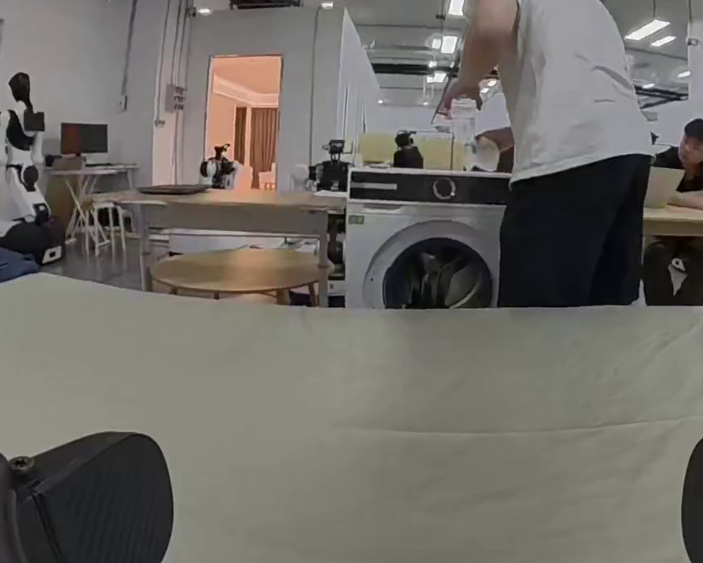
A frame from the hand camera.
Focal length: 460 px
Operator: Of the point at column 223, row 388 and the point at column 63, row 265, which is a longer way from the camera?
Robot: The point at column 63, row 265
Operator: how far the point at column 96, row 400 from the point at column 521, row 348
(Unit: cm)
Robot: 63.2 cm
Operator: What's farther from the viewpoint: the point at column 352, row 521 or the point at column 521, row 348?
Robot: The point at column 521, row 348
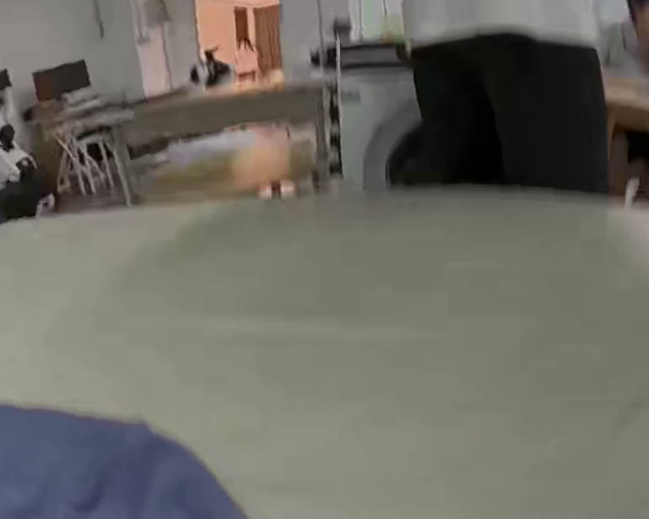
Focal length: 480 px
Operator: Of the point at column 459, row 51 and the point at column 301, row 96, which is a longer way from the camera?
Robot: The point at column 301, row 96
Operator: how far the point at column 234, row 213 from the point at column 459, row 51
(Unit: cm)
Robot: 50.4 cm
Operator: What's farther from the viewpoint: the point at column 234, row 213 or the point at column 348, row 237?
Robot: The point at column 234, row 213
